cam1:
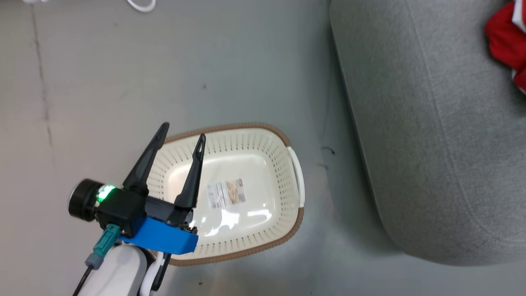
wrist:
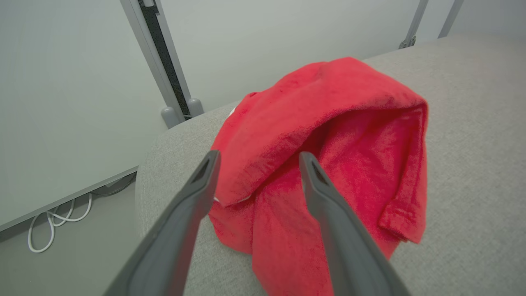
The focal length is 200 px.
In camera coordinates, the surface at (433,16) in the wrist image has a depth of 79.9cm.
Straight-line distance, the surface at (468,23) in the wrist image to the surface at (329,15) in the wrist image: 58.7cm.
